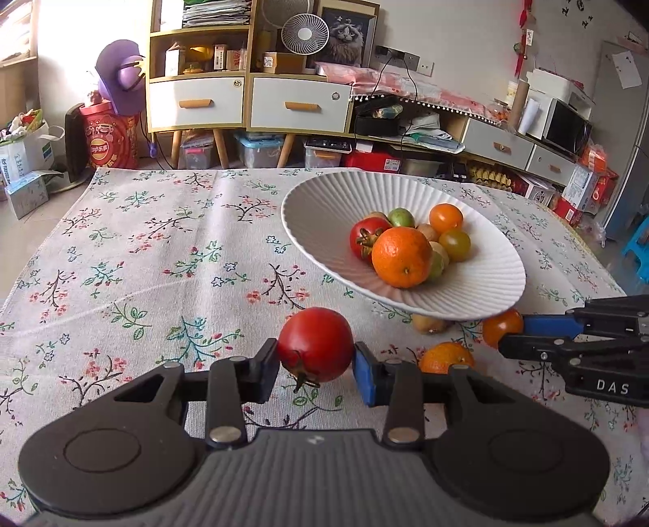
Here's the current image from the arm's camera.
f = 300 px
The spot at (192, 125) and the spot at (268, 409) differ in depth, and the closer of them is the spot at (268, 409).
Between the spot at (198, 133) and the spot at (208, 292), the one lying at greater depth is the spot at (198, 133).
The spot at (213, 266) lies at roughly twenty-three centimetres from the camera.
